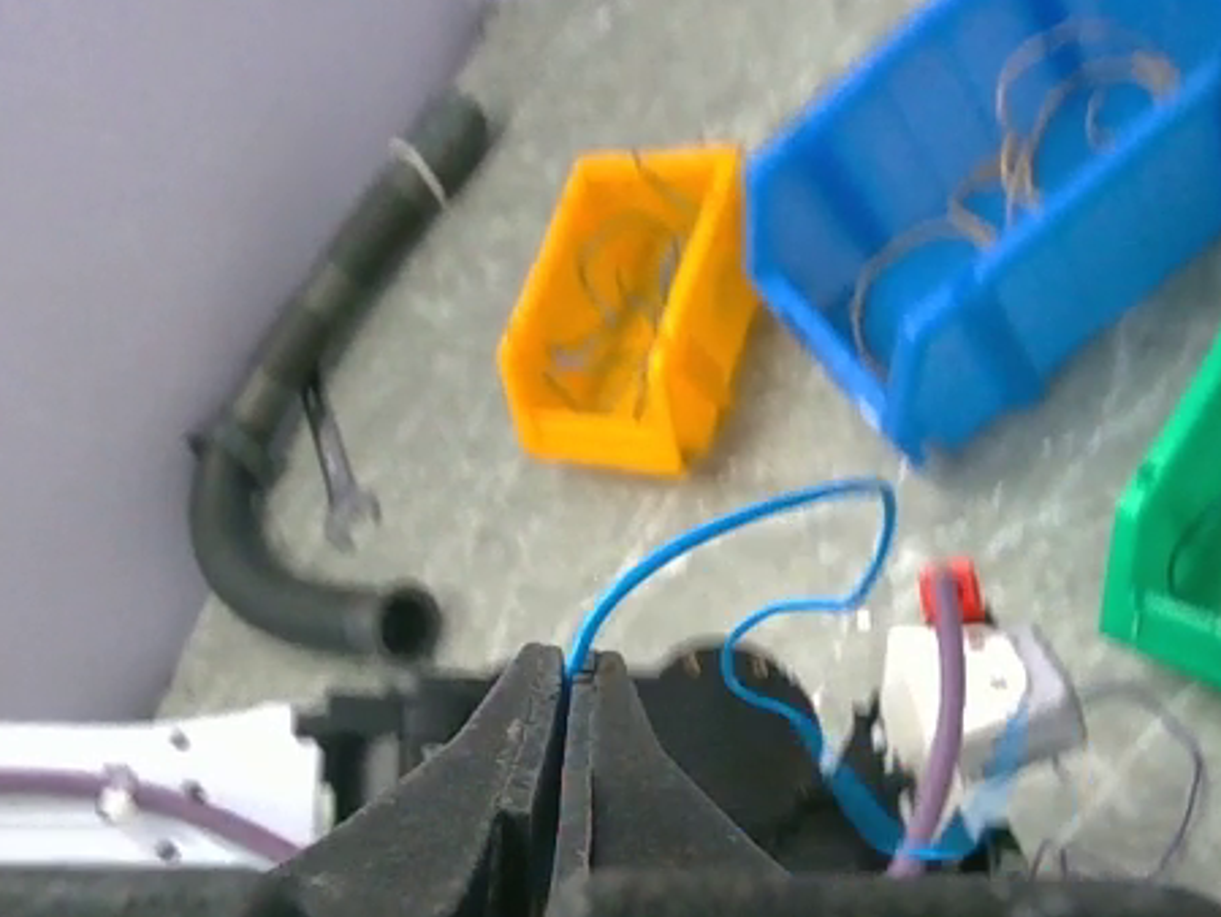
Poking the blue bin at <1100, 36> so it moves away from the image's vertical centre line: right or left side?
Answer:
left
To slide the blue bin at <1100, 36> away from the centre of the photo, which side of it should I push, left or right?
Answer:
left
